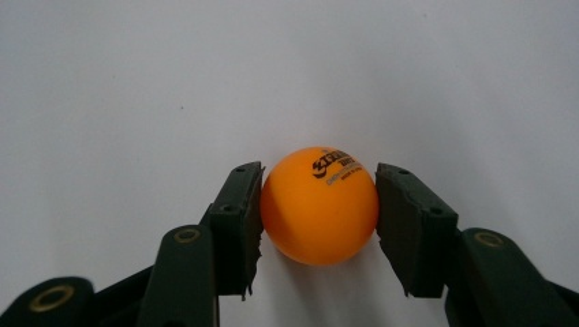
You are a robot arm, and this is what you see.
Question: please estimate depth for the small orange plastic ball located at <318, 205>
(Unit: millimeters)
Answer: 72

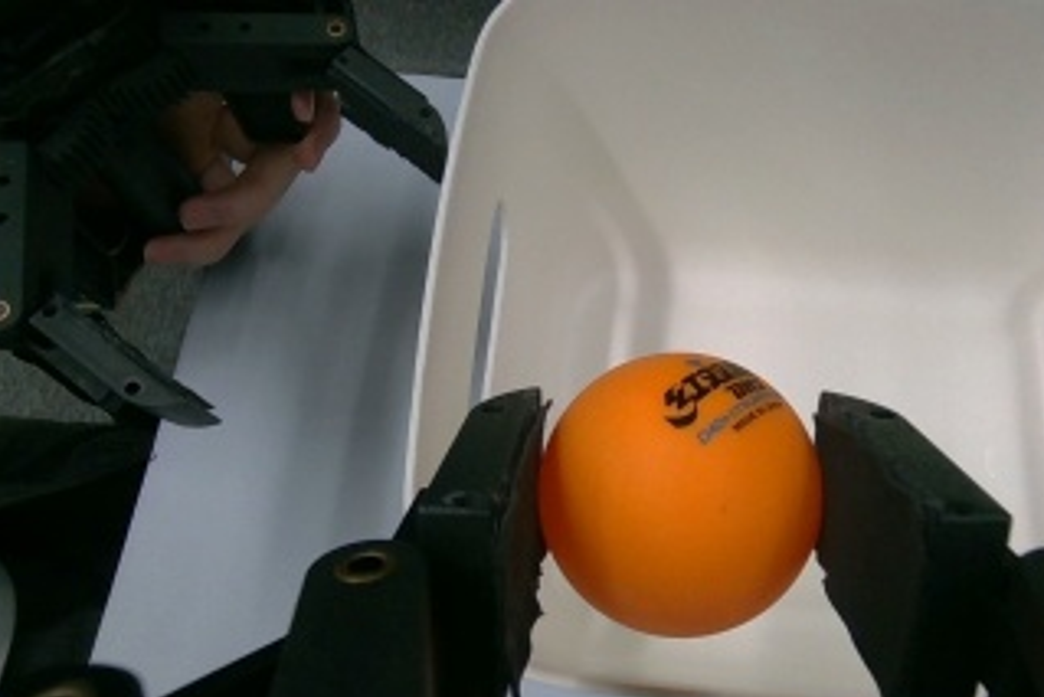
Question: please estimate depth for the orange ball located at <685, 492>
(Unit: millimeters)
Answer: 73

